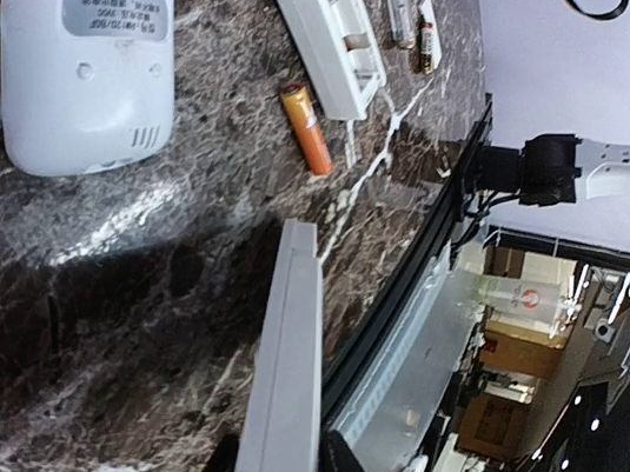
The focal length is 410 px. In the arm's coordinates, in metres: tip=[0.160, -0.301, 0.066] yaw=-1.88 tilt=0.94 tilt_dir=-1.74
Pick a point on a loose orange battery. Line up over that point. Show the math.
Loose orange battery: at (309, 130)
Going straight down, the gripper lands at: (144, 369)
Offset right in the image ≈ 0.084 m
Offset up in the image ≈ 0.071 m
Image right, in the arm's axes = (cos(yaw), sin(yaw)) = (cos(-1.88), sin(-1.88)) = (-0.304, -0.953)
Image up, in the arm's axes = (-sin(yaw), cos(yaw)) = (0.953, -0.304)
Move = offset right · image right + offset up · image up = 0.084 · (-0.304, -0.953) + 0.071 · (0.953, -0.304) = (0.042, -0.102) m
Goal = tip + move = (0.160, -0.301) + (0.042, -0.102) = (0.202, -0.403) m
Distance to move = √(0.042² + (-0.102)²) = 0.110 m
Already lined up (within 0.02 m)? 0.110 ≥ 0.02, so no
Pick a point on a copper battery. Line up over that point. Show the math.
Copper battery: at (425, 47)
Going straight down, the gripper lands at: (144, 369)
Offset right in the image ≈ 0.262 m
Offset up in the image ≈ 0.132 m
Image right, in the arm's axes = (cos(yaw), sin(yaw)) = (cos(-1.88), sin(-1.88)) = (-0.304, -0.953)
Image up, in the arm's axes = (-sin(yaw), cos(yaw)) = (0.953, -0.304)
Move = offset right · image right + offset up · image up = 0.262 · (-0.304, -0.953) + 0.132 · (0.953, -0.304) = (0.046, -0.290) m
Goal = tip + move = (0.160, -0.301) + (0.046, -0.290) = (0.206, -0.591) m
Distance to move = √(0.046² + (-0.290)²) = 0.294 m
Already lined up (within 0.02 m)? 0.294 ≥ 0.02, so no
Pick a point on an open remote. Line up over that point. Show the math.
Open remote: at (320, 20)
Going straight down, the gripper lands at: (144, 369)
Offset right in the image ≈ 0.078 m
Offset up in the image ≈ 0.114 m
Image right, in the arm's axes = (cos(yaw), sin(yaw)) = (cos(-1.88), sin(-1.88)) = (-0.304, -0.953)
Image up, in the arm's axes = (-sin(yaw), cos(yaw)) = (0.953, -0.304)
Move = offset right · image right + offset up · image up = 0.078 · (-0.304, -0.953) + 0.114 · (0.953, -0.304) = (0.085, -0.109) m
Goal = tip + move = (0.160, -0.301) + (0.085, -0.109) = (0.245, -0.410) m
Distance to move = √(0.085² + (-0.109)²) = 0.138 m
Already lined up (within 0.02 m)? 0.138 ≥ 0.02, so no
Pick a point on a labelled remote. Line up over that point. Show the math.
Labelled remote: at (88, 57)
Going straight down, the gripper lands at: (144, 369)
Offset right in the image ≈ -0.017 m
Offset up in the image ≈ 0.093 m
Image right, in the arm's axes = (cos(yaw), sin(yaw)) = (cos(-1.88), sin(-1.88)) = (-0.304, -0.953)
Image up, in the arm's axes = (-sin(yaw), cos(yaw)) = (0.953, -0.304)
Move = offset right · image right + offset up · image up = -0.017 · (-0.304, -0.953) + 0.093 · (0.953, -0.304) = (0.094, -0.012) m
Goal = tip + move = (0.160, -0.301) + (0.094, -0.012) = (0.254, -0.313) m
Distance to move = √(0.094² + (-0.012)²) = 0.095 m
Already lined up (within 0.02 m)? 0.095 ≥ 0.02, so no
